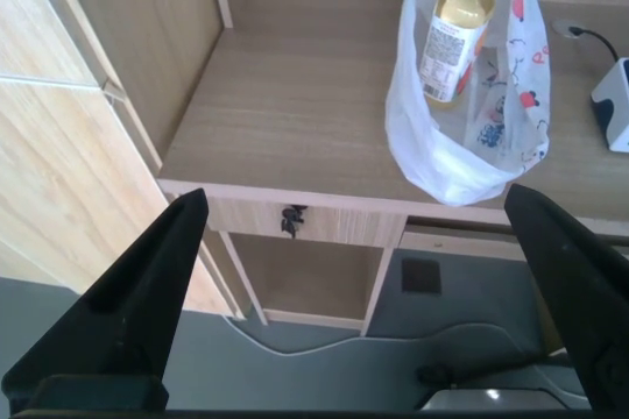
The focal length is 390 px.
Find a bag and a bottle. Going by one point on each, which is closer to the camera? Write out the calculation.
Bag: pixel (439, 146), depth ≈ 39.3 cm
Bottle: pixel (460, 19), depth ≈ 45.0 cm
Depths: 39.3 < 45.0
Answer: bag
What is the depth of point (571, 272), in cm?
9.7
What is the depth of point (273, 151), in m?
0.513
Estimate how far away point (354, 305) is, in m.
1.033
